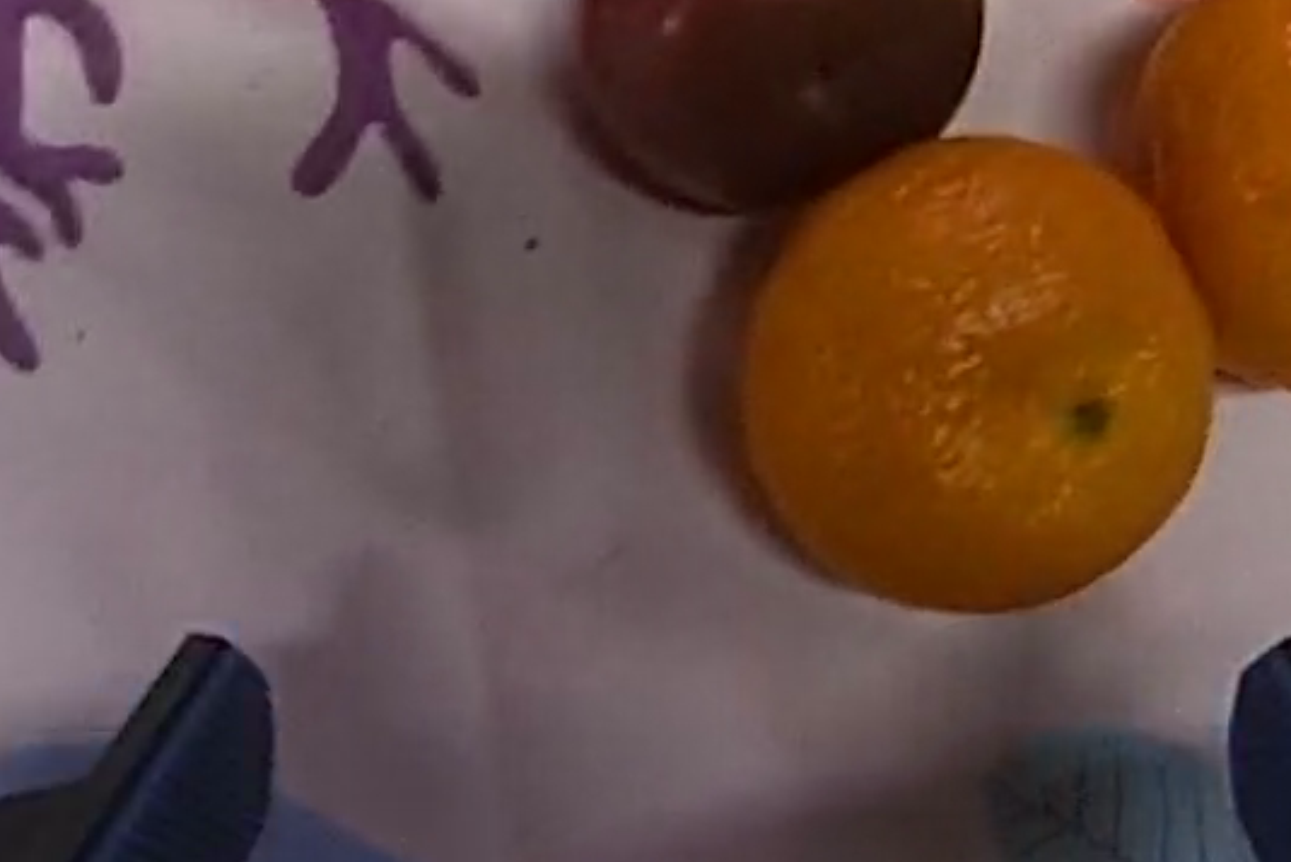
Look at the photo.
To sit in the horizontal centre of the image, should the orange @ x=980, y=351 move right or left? left
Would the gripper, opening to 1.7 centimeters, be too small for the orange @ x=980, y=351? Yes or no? yes
